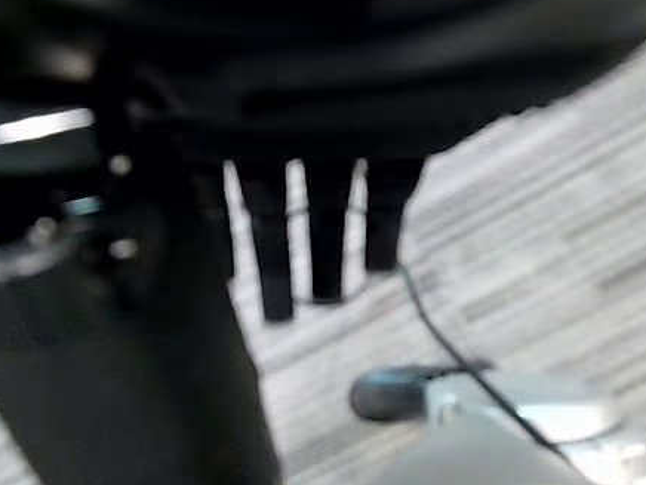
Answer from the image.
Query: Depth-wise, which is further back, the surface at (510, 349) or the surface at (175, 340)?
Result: The surface at (510, 349).
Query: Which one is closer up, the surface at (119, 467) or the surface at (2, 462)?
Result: The surface at (119, 467).
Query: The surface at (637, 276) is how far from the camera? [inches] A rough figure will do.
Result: 22 inches.
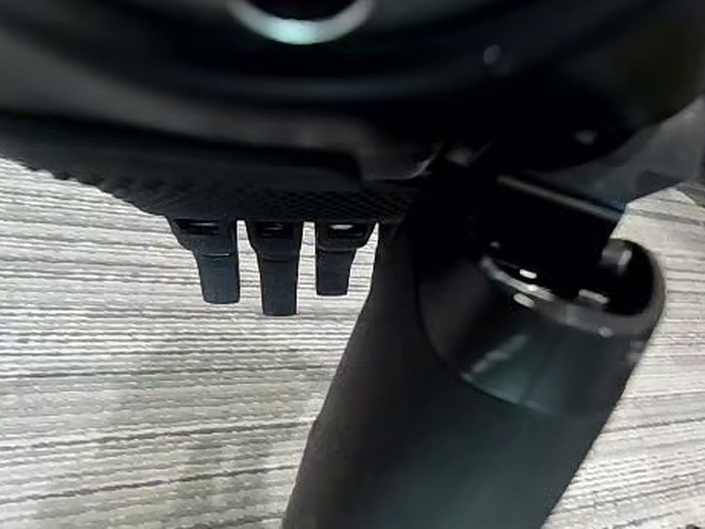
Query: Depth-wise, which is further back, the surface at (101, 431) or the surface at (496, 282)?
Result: The surface at (101, 431).
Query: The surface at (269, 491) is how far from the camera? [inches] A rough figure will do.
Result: 9 inches.
